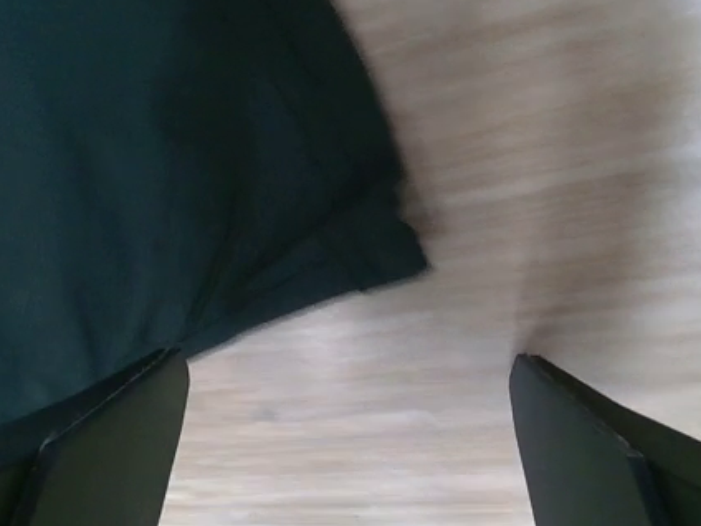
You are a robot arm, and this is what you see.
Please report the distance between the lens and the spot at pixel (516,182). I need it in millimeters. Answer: The depth is 133 mm.
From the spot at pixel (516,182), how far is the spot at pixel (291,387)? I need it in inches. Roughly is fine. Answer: I'd say 3 in.
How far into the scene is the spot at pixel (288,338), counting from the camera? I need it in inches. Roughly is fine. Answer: Roughly 7 in from the viewpoint.
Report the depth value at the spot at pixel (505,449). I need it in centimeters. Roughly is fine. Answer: The depth is 16 cm.
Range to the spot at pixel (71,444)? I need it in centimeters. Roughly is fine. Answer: Estimated at 9 cm.
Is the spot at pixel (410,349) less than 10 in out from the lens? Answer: yes
